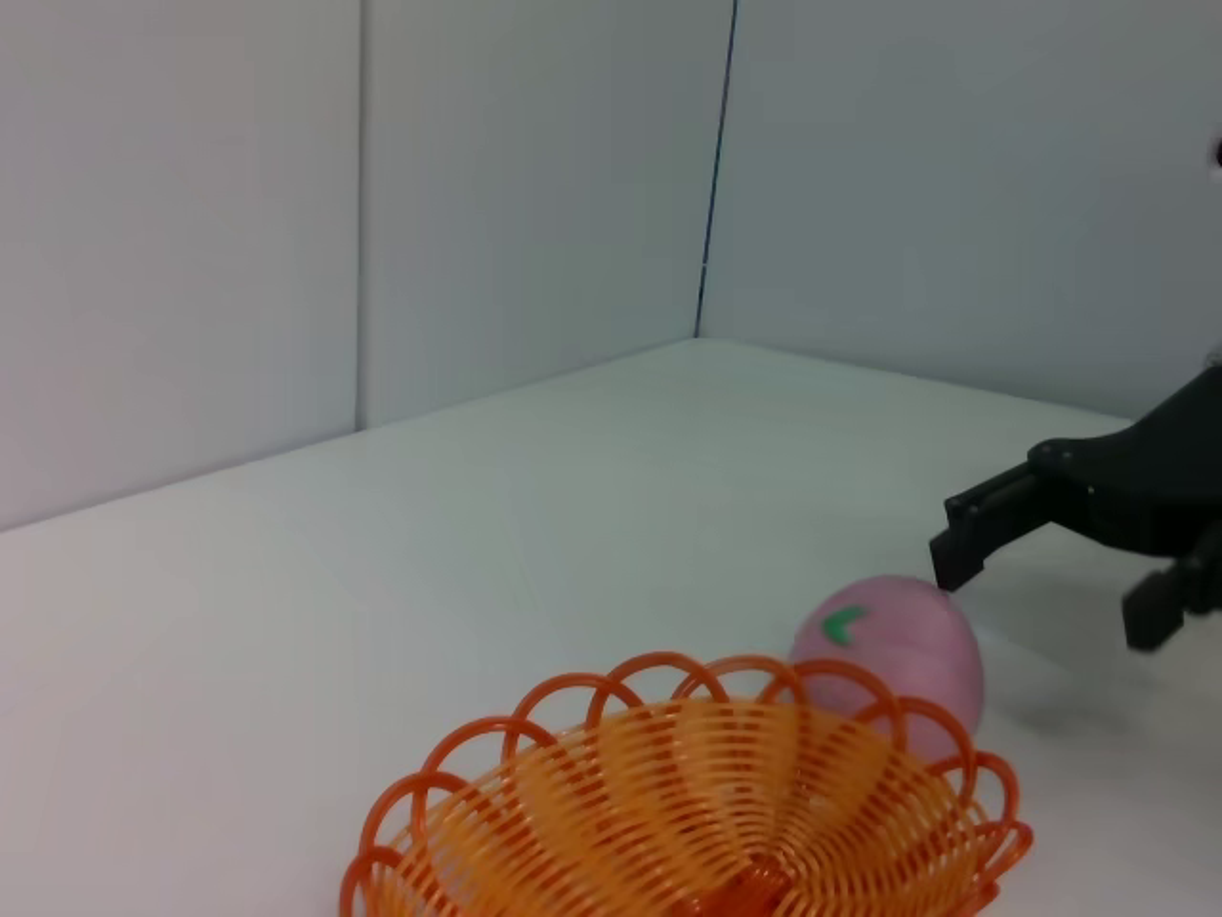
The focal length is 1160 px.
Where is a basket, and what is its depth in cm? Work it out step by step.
Pixel: (707, 801)
Edge pixels: (396, 785), (1016, 785)
Span in pixels = 1016 − 396 = 620 px
Physical span ≈ 15.9 cm
Distance from the camera = focal length × physical span / span in pixels = 1160 × 15.9 / 620 = 29.7 cm
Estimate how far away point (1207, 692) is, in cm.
42.8
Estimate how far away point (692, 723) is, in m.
0.336
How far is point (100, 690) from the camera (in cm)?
37.2
